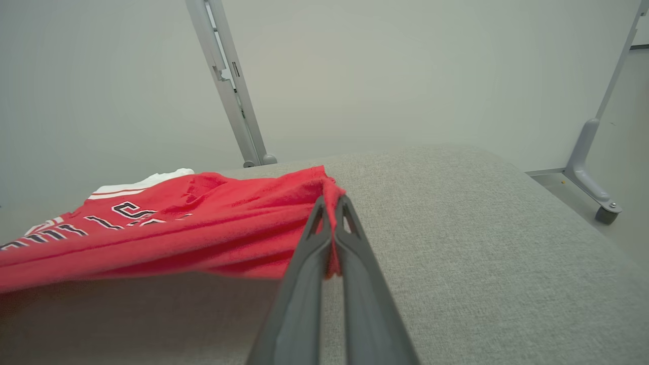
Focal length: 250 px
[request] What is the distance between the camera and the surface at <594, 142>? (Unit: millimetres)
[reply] The camera is 695 millimetres from the surface at <594, 142>.
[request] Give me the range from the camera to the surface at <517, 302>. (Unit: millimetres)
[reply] It's about 185 millimetres away.
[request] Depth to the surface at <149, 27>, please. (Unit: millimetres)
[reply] Somewhere near 561 millimetres.
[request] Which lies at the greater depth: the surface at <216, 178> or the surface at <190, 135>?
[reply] The surface at <190, 135> is more distant.
